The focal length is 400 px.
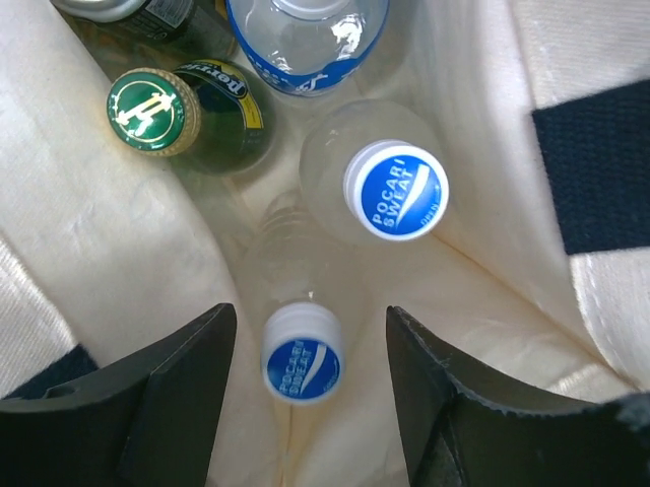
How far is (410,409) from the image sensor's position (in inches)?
4.15

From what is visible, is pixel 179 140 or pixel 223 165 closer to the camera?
pixel 179 140

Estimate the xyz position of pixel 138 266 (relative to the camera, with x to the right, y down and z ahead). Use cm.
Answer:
(-6.3, 0.6, 12.8)

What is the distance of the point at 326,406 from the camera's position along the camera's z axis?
15.2 cm

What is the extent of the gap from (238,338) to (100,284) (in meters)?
0.057

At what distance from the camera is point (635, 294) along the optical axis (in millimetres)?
103

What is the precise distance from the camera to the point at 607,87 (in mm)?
89

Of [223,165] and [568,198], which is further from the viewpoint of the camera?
[223,165]

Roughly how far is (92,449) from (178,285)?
0.084 meters

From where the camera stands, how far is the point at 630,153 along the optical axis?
91 millimetres

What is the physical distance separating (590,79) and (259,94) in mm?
165

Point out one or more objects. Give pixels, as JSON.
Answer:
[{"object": "green glass bottle", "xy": [152, 112]}, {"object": "clear Pocari Sweat bottle", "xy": [303, 355]}]

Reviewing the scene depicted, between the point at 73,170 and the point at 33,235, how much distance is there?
2.6cm

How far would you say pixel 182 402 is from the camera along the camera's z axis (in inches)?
3.72

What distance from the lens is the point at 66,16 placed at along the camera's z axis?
0.158m

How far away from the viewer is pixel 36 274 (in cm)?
10.0

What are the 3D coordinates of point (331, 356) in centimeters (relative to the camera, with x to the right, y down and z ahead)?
(0.0, 3.7, 13.3)

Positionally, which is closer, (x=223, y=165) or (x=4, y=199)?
(x=4, y=199)
